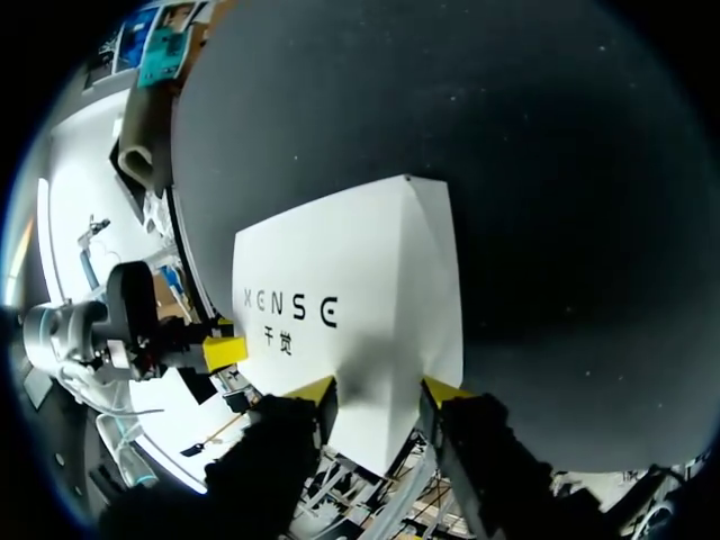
So is point [408, 293] further from the camera than 8 inches, would you say? Write 1 for yes and 0 for no.
Answer:
0
How far off is point [408, 293] from point [227, 268]? Roughly is fine.
Answer:
15 inches
Which lies at the greater depth: point [510, 194] or point [194, 181]?
Answer:
point [194, 181]
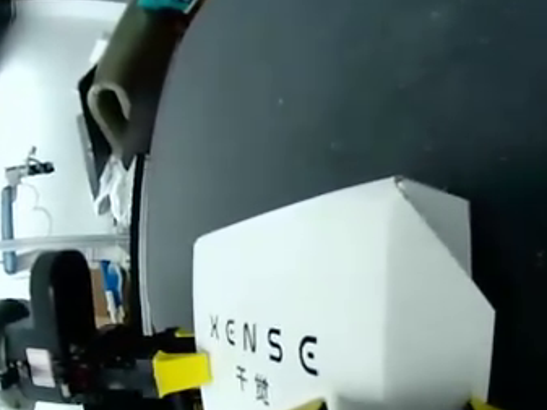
So is point [307, 337] further from the camera than 8 inches, would you say? Write 1 for yes and 0 for no.
Answer:
0
How far off is point [344, 216] from point [307, 337]? Roughly is fine.
Answer:
2 inches
Which lies at the greater depth: point [344, 216] or point [395, 10]?
Answer:
point [395, 10]
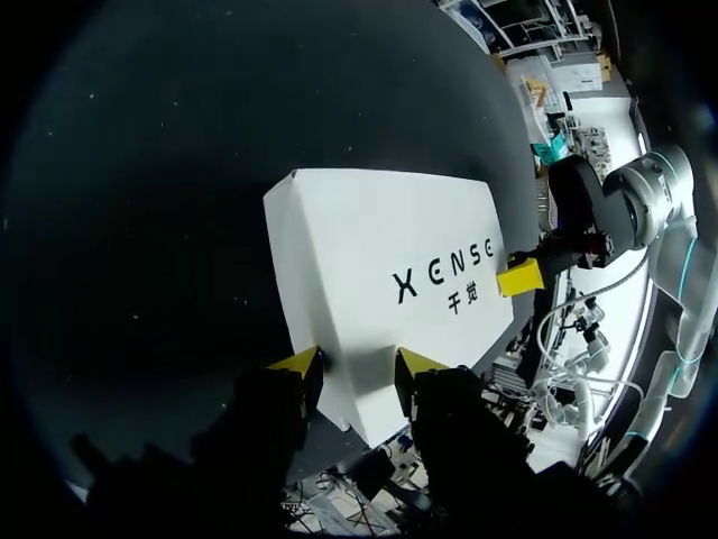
So is point [406, 258] further from the camera than 2.5 inches, would you say? Write 1 for yes and 0 for no.
Answer:
1
How far off is point [261, 302] from point [200, 254]? Roughly is fine.
Answer:
2 inches
Which lies at the greater depth: point [200, 254] or point [346, 156]?
Answer:
point [346, 156]
